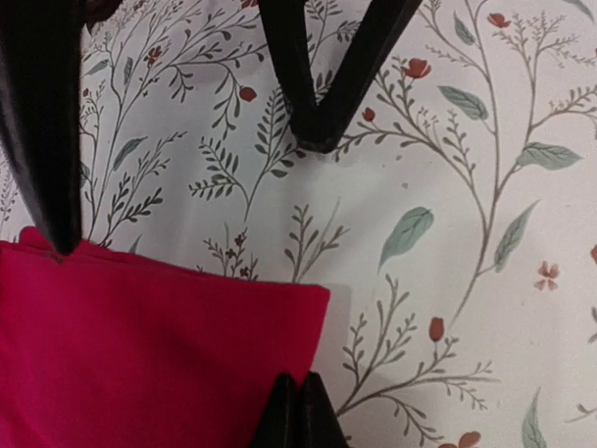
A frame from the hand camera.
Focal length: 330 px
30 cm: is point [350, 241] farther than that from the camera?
nope
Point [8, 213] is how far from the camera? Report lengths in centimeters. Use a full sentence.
Along the camera's viewing axis, point [8, 213] is 20.7 cm out.
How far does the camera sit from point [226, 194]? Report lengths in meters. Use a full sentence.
The camera sees point [226, 194] at a depth of 0.141 m.
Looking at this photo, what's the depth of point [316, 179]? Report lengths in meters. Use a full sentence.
The range from the camera to point [316, 179] is 0.130 m.
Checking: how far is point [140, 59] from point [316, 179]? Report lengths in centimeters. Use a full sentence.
The estimated distance from point [316, 179] to point [140, 59] is 16.1 cm.
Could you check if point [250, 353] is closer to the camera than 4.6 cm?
nope
